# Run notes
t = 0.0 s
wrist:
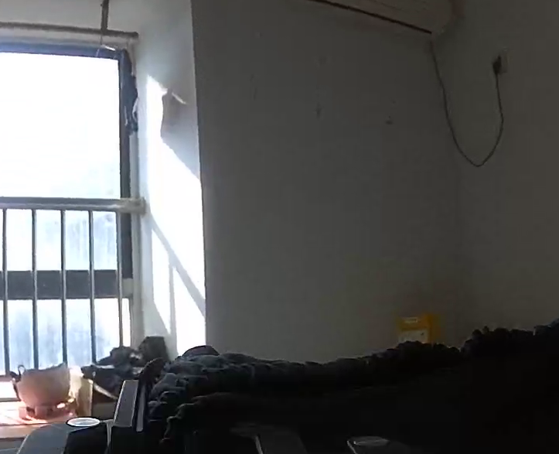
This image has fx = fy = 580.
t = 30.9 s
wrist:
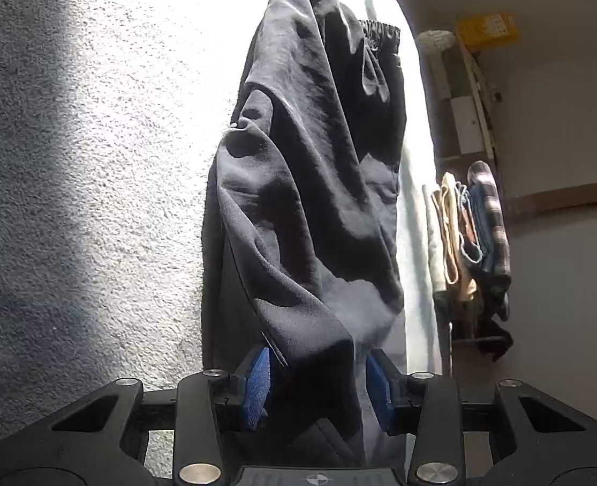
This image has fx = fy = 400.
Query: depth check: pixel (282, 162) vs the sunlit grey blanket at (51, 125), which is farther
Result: pixel (282, 162)
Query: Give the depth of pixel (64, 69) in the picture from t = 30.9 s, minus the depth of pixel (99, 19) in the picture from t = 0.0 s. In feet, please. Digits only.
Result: -7.1
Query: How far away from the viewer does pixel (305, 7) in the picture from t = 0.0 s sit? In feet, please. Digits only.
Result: 7.4
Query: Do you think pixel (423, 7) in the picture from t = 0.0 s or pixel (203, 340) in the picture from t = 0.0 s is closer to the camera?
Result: pixel (203, 340) in the picture from t = 0.0 s
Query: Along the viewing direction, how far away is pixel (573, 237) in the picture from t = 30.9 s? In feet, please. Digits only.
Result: 5.2
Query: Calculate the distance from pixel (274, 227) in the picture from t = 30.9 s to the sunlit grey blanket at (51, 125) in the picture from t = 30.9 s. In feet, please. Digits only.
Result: 0.4
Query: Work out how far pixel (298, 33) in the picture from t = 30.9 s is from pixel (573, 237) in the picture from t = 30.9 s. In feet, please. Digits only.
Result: 6.1
